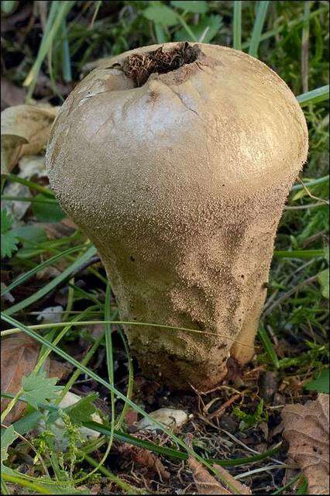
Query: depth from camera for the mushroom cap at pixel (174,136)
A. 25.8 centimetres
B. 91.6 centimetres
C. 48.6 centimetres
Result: A.
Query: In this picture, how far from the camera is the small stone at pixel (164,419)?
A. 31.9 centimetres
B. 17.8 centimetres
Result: A.
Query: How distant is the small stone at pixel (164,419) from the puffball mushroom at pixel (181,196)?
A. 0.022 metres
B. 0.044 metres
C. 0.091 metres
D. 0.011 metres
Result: C.
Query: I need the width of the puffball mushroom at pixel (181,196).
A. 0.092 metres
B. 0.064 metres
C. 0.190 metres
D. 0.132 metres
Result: B.
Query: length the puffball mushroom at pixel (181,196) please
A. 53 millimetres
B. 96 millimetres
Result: B.
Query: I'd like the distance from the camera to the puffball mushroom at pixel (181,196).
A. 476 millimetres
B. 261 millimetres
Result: B.
